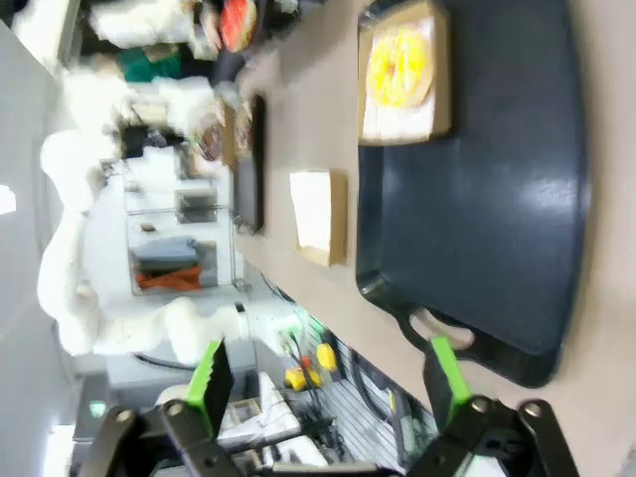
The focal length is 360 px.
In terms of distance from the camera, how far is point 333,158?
21.16 inches

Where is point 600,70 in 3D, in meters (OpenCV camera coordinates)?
(0.196, -0.124, 0.177)

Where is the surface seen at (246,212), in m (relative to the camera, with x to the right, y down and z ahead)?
(-0.210, -0.096, 0.982)

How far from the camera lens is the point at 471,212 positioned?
31.0 centimetres

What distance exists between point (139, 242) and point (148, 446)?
4393 millimetres

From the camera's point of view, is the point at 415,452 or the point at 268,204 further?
the point at 268,204

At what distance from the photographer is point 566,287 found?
0.748 ft

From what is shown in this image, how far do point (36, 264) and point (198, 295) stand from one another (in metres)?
2.046

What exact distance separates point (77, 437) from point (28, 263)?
1.926 metres

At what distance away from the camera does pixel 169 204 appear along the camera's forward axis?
3995mm

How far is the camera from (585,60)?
0.607ft

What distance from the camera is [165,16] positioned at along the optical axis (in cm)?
175.5

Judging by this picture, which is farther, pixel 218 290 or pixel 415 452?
pixel 218 290

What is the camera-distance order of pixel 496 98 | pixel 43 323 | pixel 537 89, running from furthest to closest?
pixel 43 323 → pixel 496 98 → pixel 537 89

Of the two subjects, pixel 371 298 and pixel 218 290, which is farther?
pixel 218 290

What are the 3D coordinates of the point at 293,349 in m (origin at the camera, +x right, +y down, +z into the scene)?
(-0.087, 0.305, 1.043)

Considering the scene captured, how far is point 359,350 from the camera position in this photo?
0.514 m

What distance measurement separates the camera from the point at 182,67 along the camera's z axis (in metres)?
2.421

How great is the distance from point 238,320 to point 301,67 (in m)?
0.711

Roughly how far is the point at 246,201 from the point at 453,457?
37.25 inches

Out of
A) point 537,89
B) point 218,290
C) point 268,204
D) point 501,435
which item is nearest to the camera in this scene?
point 501,435

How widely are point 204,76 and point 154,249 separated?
2.296 metres

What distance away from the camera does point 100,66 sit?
2.309 meters
